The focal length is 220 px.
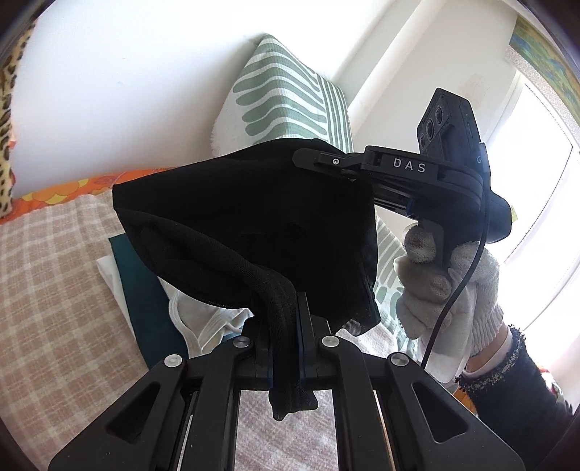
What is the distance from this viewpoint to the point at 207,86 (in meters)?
0.423

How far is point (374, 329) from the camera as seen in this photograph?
0.379 meters

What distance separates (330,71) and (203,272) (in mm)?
1019

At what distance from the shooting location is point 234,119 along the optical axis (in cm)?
51.0

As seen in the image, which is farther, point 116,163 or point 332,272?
point 116,163

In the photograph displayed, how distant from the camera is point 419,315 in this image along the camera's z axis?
0.147 meters

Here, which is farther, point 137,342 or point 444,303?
point 137,342

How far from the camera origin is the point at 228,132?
0.525 metres

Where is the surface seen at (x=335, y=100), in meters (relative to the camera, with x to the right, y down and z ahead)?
(0.201, -0.574, 0.758)

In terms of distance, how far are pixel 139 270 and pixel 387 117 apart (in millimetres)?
1635

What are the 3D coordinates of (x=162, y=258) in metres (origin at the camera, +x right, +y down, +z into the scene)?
(-0.068, 0.010, 0.108)

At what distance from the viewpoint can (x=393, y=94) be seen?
117.9cm

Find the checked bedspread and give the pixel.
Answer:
(47, 290)

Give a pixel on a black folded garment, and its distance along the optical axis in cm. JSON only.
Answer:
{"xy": [247, 224], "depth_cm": 15.9}

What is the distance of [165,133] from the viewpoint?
434mm

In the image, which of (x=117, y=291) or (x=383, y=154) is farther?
(x=117, y=291)

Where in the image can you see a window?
[537, 188]

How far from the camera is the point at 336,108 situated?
0.752 meters

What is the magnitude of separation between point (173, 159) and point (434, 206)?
1.904 ft

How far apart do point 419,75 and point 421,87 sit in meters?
0.095
